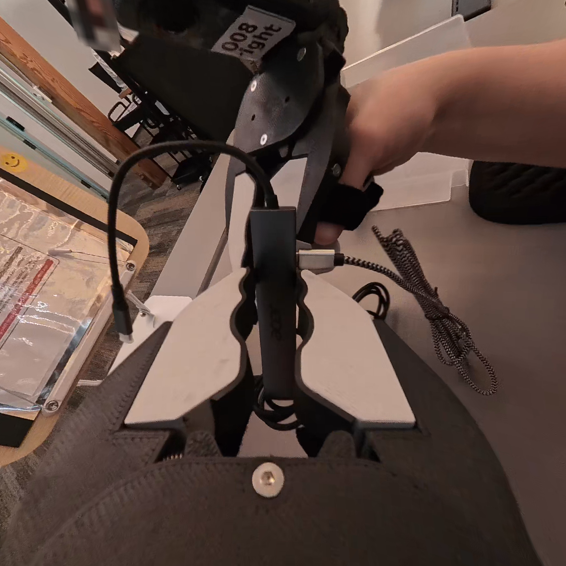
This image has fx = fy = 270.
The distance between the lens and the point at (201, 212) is 656 millimetres.
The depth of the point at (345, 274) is 365 millimetres.
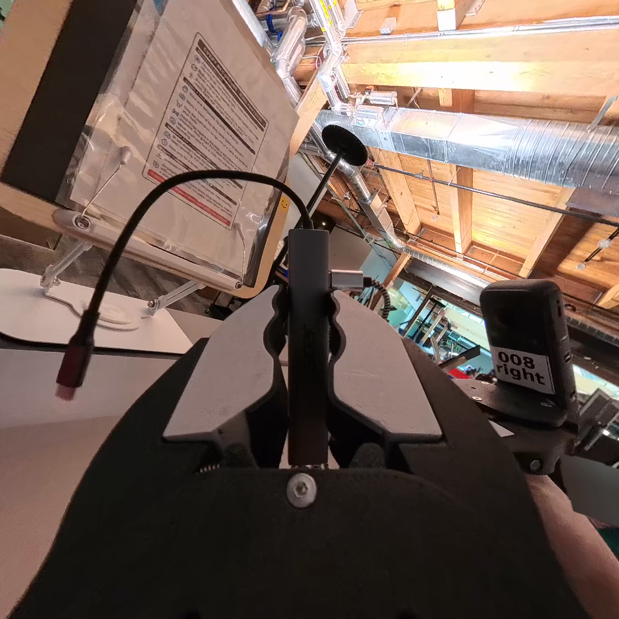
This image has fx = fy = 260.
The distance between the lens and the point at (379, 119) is 2693 millimetres.
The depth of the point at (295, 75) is 3170 millimetres.
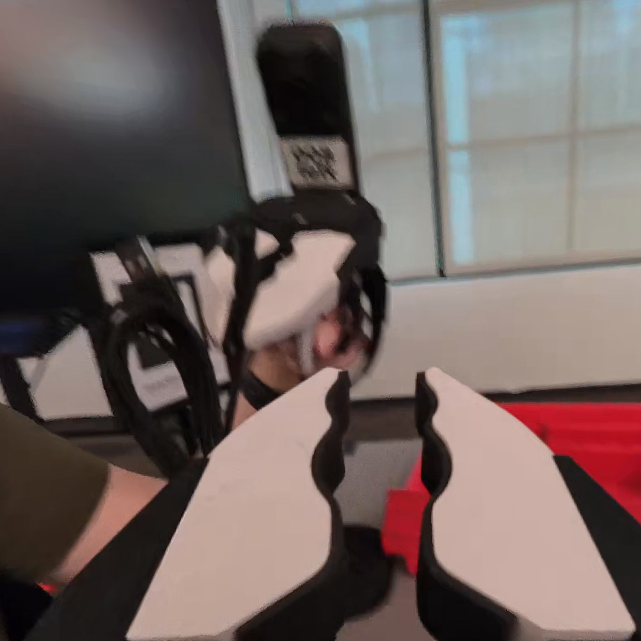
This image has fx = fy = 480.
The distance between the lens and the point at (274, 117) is 289 millimetres.
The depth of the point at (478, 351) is 2830 millimetres.
